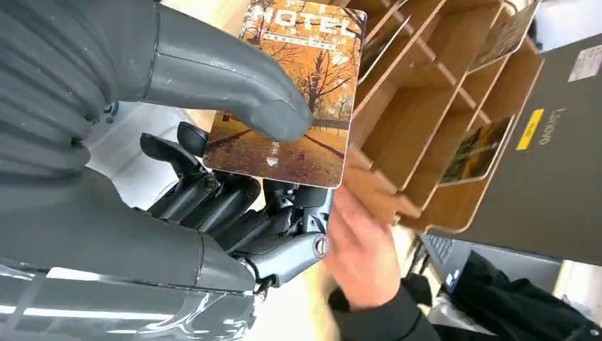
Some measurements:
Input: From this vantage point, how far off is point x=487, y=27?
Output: About 25.0 cm.
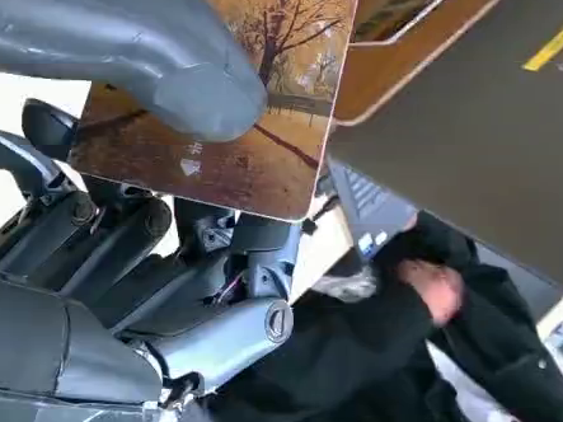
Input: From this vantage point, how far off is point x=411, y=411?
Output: About 71.2 cm.
